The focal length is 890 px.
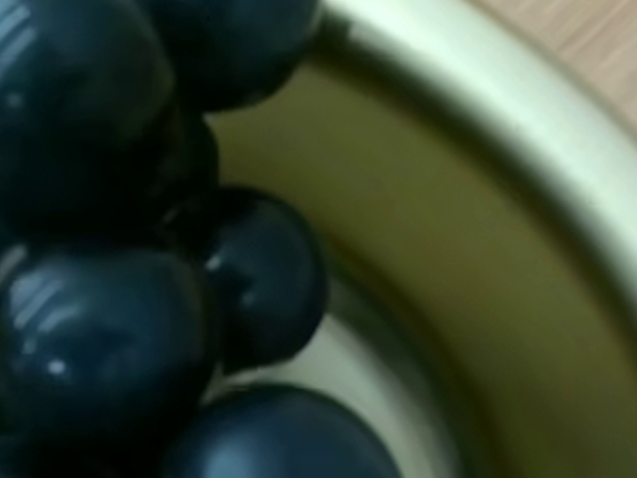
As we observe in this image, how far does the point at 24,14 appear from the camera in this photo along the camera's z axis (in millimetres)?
74

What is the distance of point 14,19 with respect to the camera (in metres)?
0.07

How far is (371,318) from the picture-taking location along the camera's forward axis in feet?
0.50

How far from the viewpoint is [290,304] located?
10.1 centimetres

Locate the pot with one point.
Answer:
(635, 361)

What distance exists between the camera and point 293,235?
0.10m

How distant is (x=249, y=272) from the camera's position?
0.324 ft

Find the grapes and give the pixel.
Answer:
(95,338)

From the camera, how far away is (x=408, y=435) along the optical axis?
151mm

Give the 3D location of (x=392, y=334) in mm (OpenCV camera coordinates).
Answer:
(12, 16, 151)

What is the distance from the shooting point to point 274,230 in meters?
0.10
